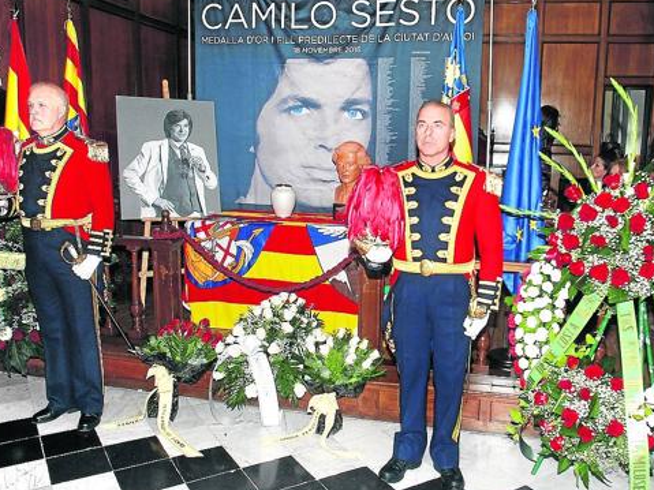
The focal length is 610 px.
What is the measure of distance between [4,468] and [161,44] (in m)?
5.88

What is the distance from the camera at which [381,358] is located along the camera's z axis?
3.71m

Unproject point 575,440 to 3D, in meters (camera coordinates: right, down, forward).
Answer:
(1.13, 0.89, 2.76)

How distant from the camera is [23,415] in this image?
389cm

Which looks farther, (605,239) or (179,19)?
(179,19)

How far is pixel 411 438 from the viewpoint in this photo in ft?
10.5

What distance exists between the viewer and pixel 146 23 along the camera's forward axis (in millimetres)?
7443

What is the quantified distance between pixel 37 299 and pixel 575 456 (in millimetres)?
3092

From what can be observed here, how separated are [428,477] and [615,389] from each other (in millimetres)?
1055

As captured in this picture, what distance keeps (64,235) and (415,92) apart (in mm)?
4246

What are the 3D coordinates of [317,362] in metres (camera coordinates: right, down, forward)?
(-0.05, 0.67, 3.52)

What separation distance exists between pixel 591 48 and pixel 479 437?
6452 mm

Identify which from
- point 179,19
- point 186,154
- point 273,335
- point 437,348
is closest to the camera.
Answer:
point 437,348

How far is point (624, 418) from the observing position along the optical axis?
2.64 metres

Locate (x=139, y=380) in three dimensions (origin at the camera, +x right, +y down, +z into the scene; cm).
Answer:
(-130, 94, 430)

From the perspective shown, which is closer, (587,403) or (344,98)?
(587,403)

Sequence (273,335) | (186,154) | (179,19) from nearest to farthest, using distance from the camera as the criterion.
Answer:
(273,335), (186,154), (179,19)

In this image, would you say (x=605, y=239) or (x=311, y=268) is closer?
(x=605, y=239)

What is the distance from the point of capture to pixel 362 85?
6769 mm

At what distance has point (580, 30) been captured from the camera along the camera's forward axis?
8091 mm

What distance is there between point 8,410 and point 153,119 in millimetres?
2596

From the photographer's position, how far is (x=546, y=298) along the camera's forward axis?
2859mm

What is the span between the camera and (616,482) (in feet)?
10.2
